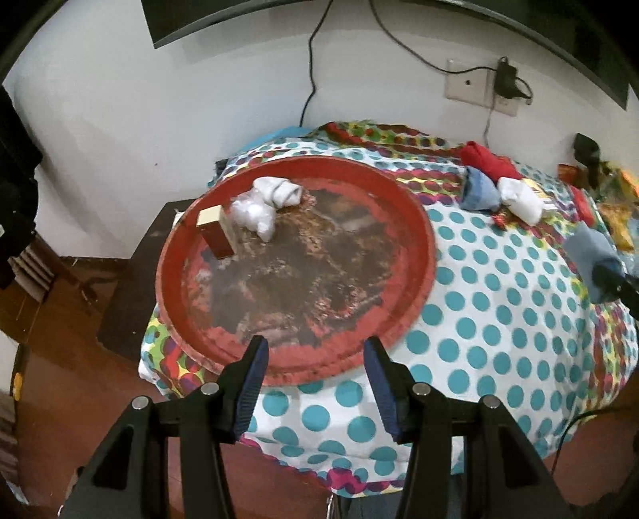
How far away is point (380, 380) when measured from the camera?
92mm

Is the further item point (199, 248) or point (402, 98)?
point (402, 98)

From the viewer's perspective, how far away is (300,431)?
0.180m

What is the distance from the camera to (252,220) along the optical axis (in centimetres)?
28.9

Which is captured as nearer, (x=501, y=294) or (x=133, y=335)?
(x=501, y=294)

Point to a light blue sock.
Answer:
(591, 248)

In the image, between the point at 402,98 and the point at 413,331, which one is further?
the point at 402,98

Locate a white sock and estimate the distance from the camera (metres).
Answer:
[519,200], 0.247 metres

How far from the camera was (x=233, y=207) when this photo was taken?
0.290 m

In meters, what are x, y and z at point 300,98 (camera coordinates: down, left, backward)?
(-0.349, 0.029, -0.390)

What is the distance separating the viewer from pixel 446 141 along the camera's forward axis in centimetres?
39.7

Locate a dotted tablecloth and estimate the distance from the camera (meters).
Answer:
(499, 319), 0.210 meters

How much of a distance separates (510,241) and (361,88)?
0.368 meters

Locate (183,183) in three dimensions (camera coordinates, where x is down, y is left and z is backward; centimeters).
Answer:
(-27.1, 38.9, -61.0)

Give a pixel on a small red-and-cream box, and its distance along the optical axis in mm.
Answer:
[214,232], 261 mm

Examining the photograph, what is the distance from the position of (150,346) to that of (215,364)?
0.416 ft

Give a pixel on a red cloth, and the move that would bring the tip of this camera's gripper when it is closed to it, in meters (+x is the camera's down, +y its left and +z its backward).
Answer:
(487, 160), offset (-0.209, -0.260, -0.141)

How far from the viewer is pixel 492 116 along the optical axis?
0.317 m

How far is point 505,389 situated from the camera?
0.553 ft

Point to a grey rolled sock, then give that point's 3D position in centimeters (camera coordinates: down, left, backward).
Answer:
(280, 192), at (-11.2, 4.7, -31.3)

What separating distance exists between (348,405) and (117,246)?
137.5cm

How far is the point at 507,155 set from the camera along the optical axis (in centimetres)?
37.3

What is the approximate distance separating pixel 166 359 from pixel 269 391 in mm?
129
